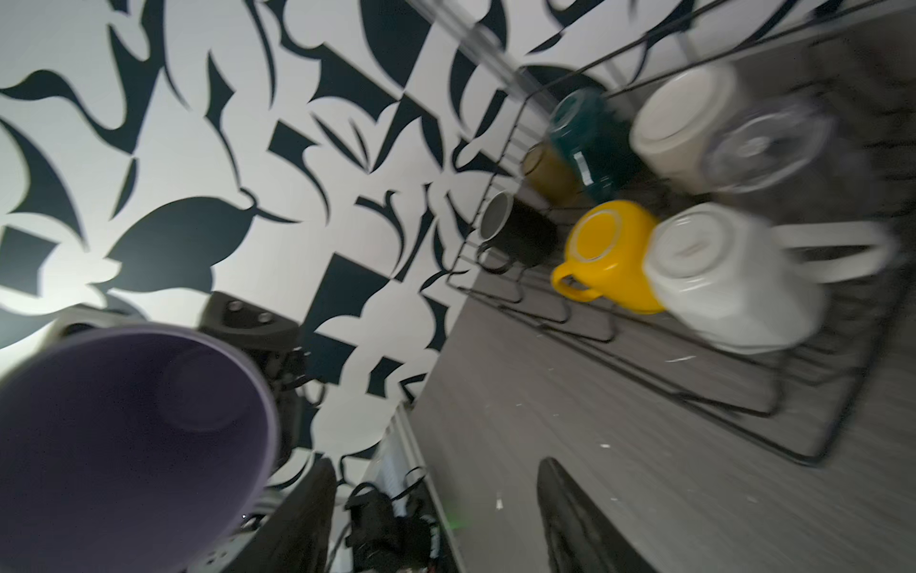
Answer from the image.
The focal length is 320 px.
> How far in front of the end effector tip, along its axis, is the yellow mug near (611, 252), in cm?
19.9 centimetres
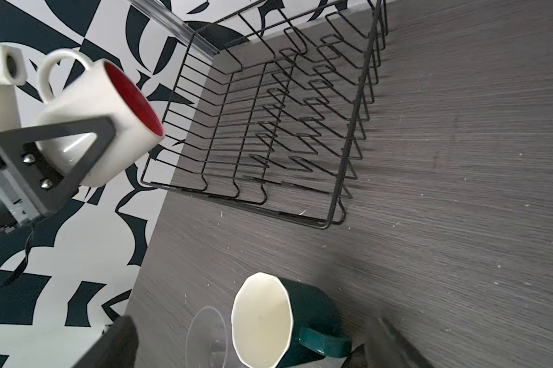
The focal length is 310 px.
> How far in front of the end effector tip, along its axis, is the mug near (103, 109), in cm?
18.0 centimetres
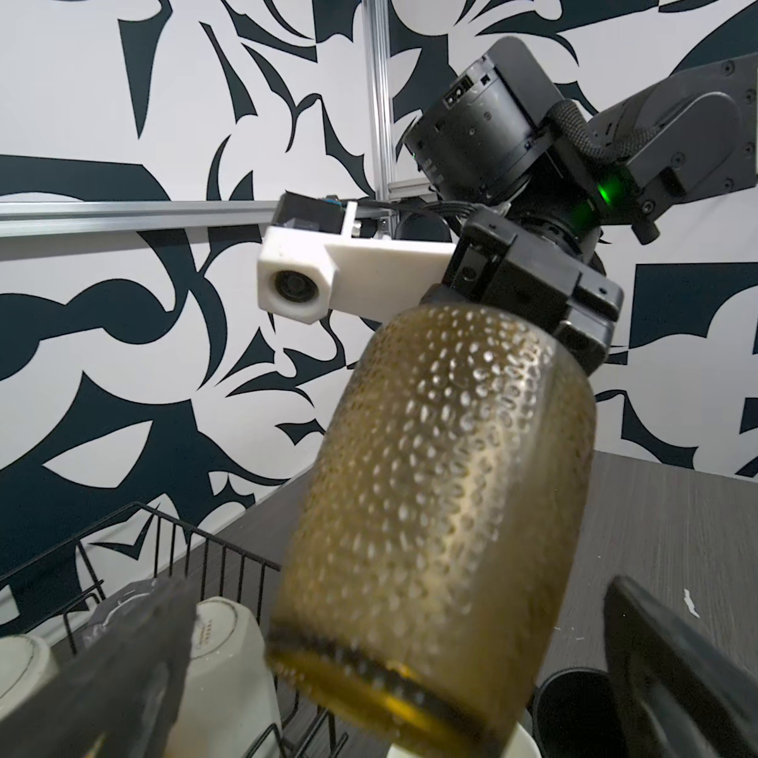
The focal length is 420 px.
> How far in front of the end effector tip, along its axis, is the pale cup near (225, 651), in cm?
9.9 centimetres
